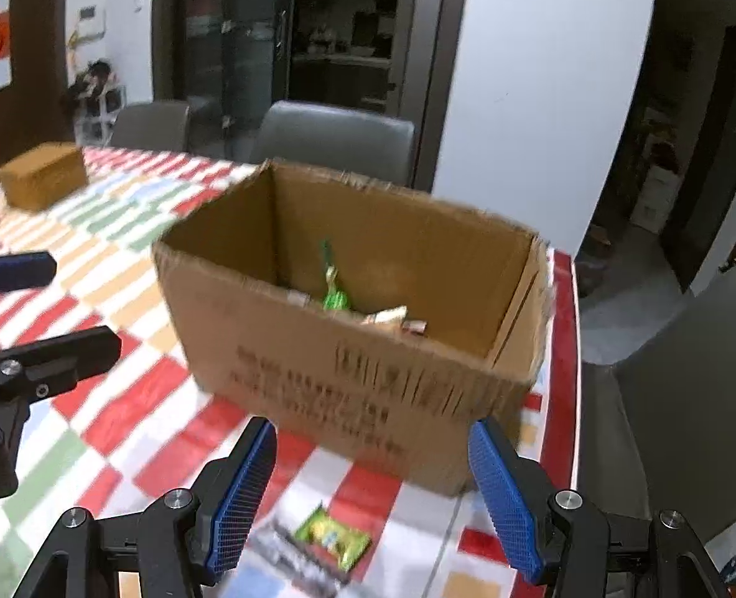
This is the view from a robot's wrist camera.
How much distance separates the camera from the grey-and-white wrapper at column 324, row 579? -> Measured from the camera, the grey-and-white wrapper at column 324, row 579 is 18.5 cm away.
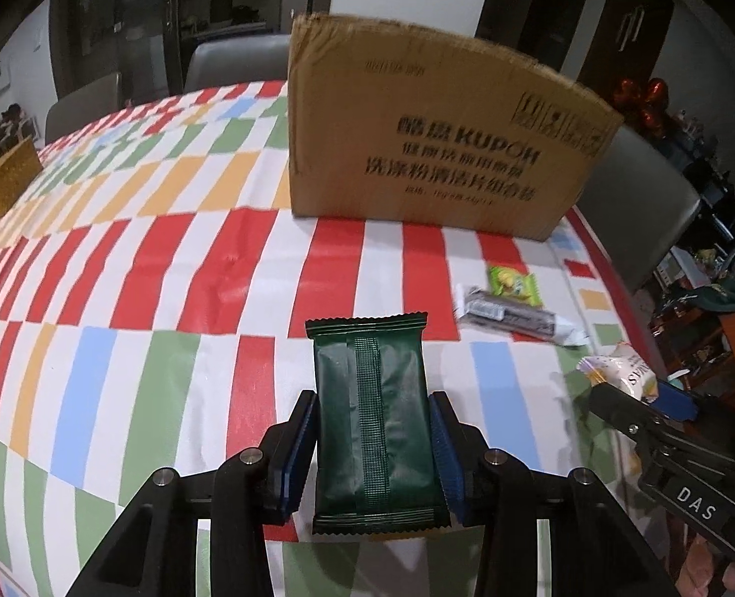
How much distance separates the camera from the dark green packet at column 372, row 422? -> Measured from the camera, the dark green packet at column 372, row 422 is 10.7 cm away.
